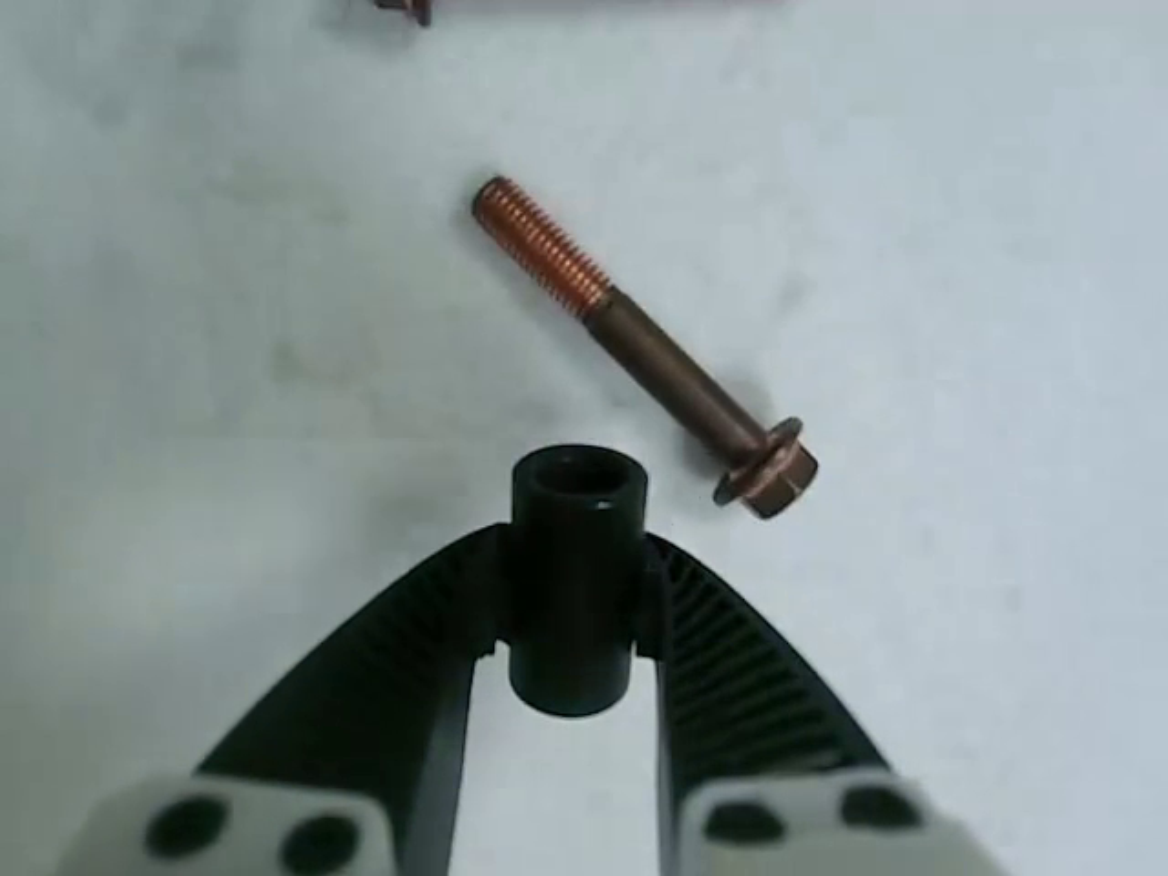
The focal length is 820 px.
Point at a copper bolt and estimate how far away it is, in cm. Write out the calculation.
Pixel: (772, 466)
Edge pixels: (484, 187), (795, 498)
Size in pixels = sqrt((795 - 484)^2 + (498 - 187)^2) = 440 px
True size: about 7.4 cm
Distance from the camera = focal length * true size / size in pixels = 820 * 7.4 / 440 = 13.8 cm
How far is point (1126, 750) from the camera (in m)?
0.161
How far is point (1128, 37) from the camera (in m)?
0.148
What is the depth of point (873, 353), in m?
0.151
